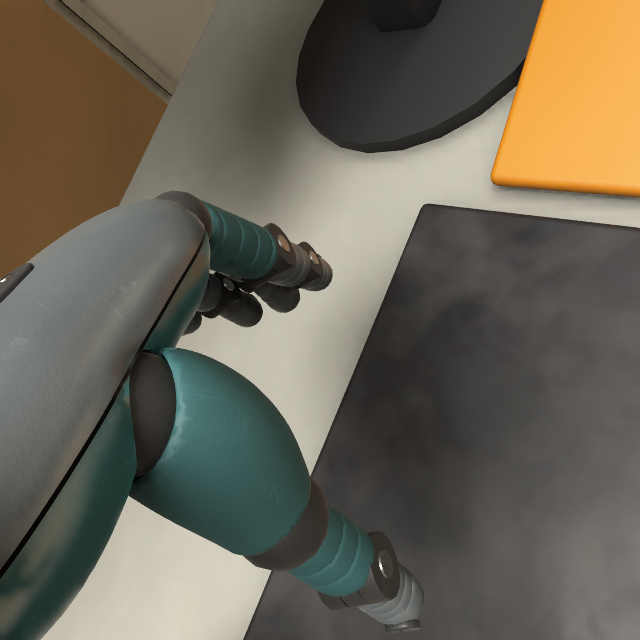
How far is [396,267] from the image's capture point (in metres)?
0.353

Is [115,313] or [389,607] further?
[389,607]

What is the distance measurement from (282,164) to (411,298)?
0.195 metres

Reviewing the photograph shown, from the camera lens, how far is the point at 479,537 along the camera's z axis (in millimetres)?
270

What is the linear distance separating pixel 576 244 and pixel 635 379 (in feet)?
0.249

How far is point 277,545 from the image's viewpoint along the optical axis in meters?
0.118

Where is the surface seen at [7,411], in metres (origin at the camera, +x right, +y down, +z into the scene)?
(-0.042, 0.012, 0.076)

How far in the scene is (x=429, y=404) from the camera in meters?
0.308

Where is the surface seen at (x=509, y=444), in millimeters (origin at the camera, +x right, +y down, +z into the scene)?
(93, 61, 277)

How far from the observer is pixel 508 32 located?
36.5 centimetres

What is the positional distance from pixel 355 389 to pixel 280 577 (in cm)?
11.5

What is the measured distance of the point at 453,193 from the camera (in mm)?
364

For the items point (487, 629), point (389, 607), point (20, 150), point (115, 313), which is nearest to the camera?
point (115, 313)

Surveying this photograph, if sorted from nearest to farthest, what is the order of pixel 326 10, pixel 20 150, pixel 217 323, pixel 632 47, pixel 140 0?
pixel 632 47 → pixel 217 323 → pixel 326 10 → pixel 20 150 → pixel 140 0

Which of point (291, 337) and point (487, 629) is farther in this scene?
point (291, 337)

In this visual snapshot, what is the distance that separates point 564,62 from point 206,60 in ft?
1.299

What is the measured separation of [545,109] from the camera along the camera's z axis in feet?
1.067

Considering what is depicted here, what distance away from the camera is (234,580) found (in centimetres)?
35.7

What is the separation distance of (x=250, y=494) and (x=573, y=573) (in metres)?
0.200

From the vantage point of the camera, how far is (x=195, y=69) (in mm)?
602

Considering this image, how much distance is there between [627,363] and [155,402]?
0.236 m

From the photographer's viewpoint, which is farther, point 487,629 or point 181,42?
point 181,42

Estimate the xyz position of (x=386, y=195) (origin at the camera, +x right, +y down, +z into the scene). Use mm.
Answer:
(46, -87, 395)
